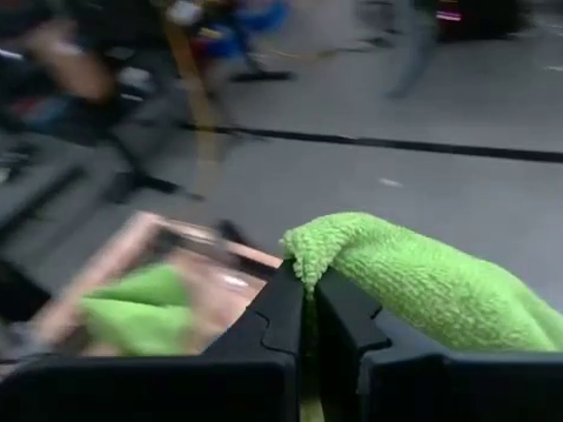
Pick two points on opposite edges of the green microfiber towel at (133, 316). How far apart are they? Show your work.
True size ≈ 14.9 cm
Edge pixels: (88, 327), (187, 305)
Size in the image = √((187 − 88)² + (327 − 305)²) = 101 px
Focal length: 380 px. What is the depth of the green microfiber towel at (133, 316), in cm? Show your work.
Depth = focal length × true size ÷ size in the image = 380 × 14.9 ÷ 101 = 56.1 cm
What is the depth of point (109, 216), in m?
2.766
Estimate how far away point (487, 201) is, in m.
1.636
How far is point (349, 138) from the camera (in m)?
2.322
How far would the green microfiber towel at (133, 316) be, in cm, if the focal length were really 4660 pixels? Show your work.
Depth = focal length × true size ÷ size in the image = 4660 × 14.9 ÷ 101 = 687.5 cm
